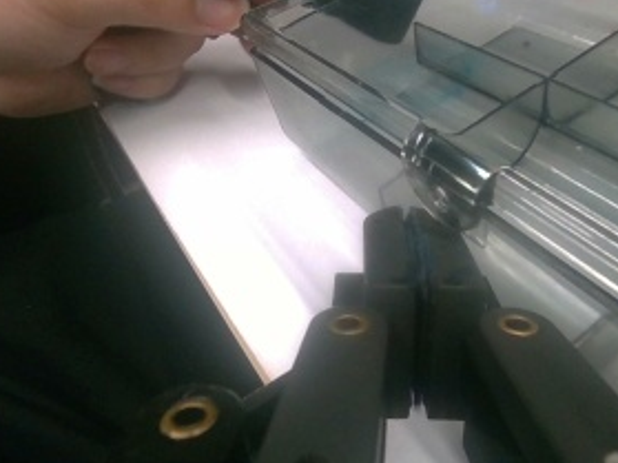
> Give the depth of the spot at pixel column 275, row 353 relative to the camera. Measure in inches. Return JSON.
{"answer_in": 5.0}
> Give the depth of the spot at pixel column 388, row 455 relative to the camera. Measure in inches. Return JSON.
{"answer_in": 3.9}
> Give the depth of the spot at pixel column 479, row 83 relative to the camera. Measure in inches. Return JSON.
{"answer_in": 7.0}
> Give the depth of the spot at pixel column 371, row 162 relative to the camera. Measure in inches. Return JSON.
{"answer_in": 4.2}
